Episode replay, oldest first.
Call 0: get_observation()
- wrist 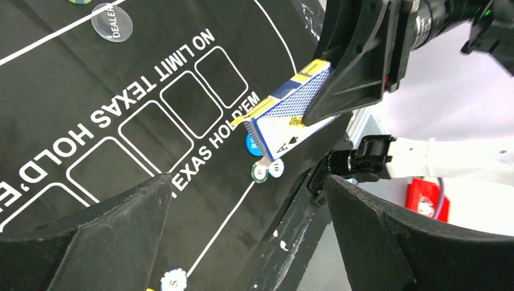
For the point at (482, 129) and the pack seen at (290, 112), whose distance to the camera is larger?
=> point at (482, 129)
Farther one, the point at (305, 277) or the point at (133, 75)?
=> point at (305, 277)
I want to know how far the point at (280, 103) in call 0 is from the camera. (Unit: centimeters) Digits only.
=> 23.1
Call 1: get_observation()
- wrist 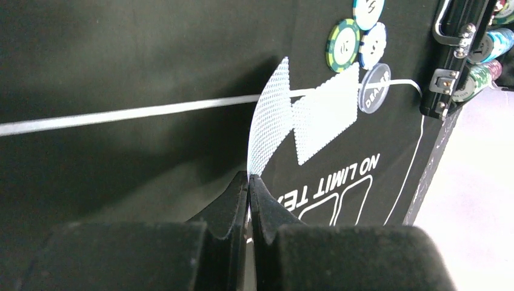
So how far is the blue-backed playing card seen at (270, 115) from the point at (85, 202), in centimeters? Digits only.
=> 11.4
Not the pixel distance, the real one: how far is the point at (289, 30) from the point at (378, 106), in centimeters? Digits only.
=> 16.2
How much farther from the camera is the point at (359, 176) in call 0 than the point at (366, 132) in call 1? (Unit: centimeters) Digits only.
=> 23.3
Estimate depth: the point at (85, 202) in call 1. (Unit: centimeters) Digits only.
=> 12.7
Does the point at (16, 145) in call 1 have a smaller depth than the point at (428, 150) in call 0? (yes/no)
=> yes
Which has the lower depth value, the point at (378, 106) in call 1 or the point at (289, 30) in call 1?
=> point at (289, 30) in call 1
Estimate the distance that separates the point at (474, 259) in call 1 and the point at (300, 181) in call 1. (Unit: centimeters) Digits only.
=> 63.3
